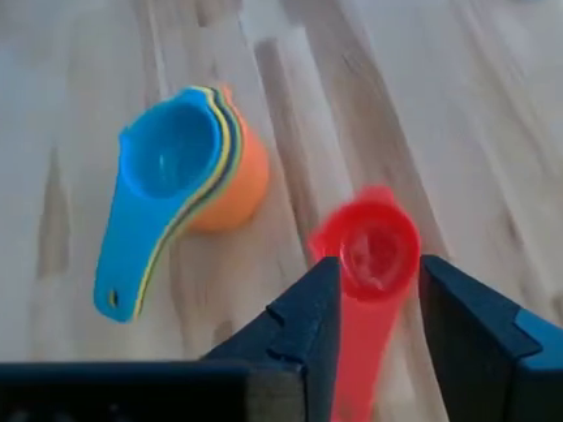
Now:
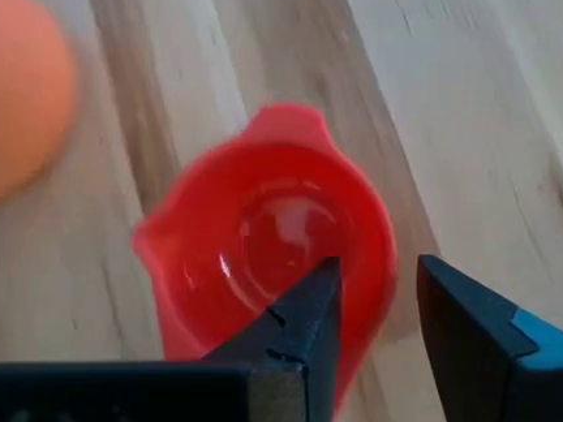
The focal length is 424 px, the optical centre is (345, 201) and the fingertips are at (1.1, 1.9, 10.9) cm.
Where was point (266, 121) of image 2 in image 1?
[364, 193]
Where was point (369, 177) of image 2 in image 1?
[411, 217]
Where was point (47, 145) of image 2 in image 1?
[256, 204]
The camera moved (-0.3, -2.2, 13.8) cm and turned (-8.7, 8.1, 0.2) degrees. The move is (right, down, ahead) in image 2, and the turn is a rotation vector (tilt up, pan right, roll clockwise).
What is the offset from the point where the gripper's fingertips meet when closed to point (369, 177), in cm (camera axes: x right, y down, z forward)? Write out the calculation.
Match in image 1: (411, 217)
Lens distortion: small, but the point shifts too little to triangulate reliably
Depth by eye ≈ 13.6 cm
Right of the camera = (x - centre x) × depth / focal length = (369 - 345) × 13.6 / 424 = 0.8 cm
Down from the camera = (y - centre y) × depth / focal length = (177 - 201) × 13.6 / 424 = -0.8 cm
Offset = (right, down, depth) - fingertips = (0.8, -0.8, 13.6) - (1.1, 1.9, 10.9) = (-0.3, -2.7, 2.7) cm
Between the fingers? no
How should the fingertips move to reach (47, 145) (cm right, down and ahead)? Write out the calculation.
Match in image 1: (256, 204)
Lens distortion: small
Corrected for the turn = (256, 204) rotated by (8.7, -8.1, -0.2) degrees = (189, 138)
Shift in x = 189 - 47 = 142 px
Pixels from centre = 189 - 345 = -156 px
Depth = (focal length × move right - pixels from centre × move ahead) / shift = (424 × (-0.3) - (-156) × 13.8) / 142 = (-127.2 - (-2152.8)) / 142 = 2025.6 / 142 = 14.3 cm
Right of the camera = (x - centre x) × depth / focal length = (47 - 345) × 14.3 / 424 = -10.1 cm
Down from the camera = (y - centre y) × depth / focal length = (145 - 201) × 14.3 / 424 = -1.9 cm
Offset = (right, down, depth) - fingertips = (-10.1, -1.9, 14.3) - (1.1, 1.9, 10.9) = (-11.2, -3.8, 3.4) cm
Between the fingers? no
